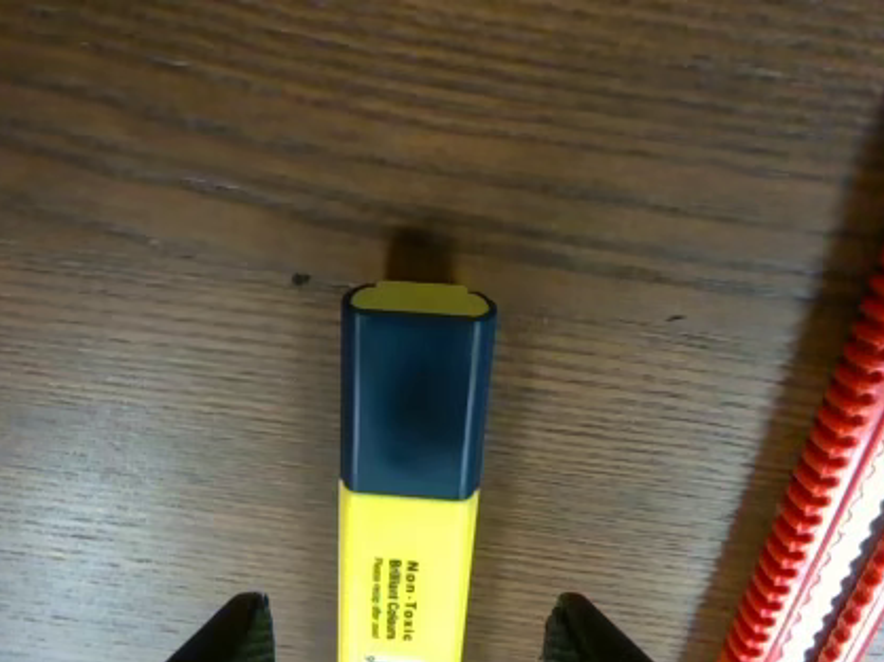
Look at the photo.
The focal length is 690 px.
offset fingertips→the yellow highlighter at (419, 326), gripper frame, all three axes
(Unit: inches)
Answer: 0.0 inches right, 1.3 inches up and 1.0 inches forward from the fingertips.
